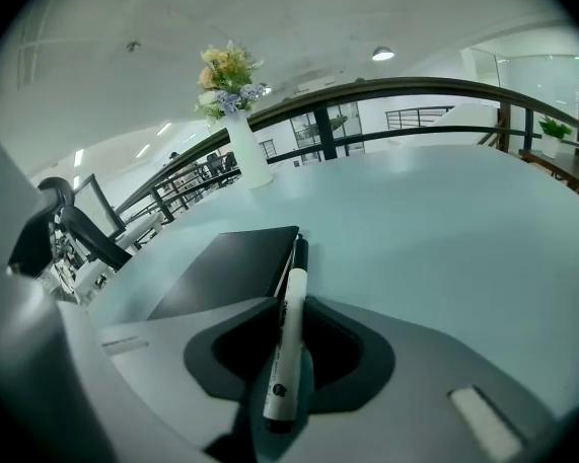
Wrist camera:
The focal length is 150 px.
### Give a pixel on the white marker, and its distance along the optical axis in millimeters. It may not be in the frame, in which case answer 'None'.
(286, 335), 94 millimetres

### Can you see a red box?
No

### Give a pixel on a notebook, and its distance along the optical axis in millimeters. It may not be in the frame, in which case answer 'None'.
(227, 271), 166 millimetres

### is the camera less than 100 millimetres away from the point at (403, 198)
No

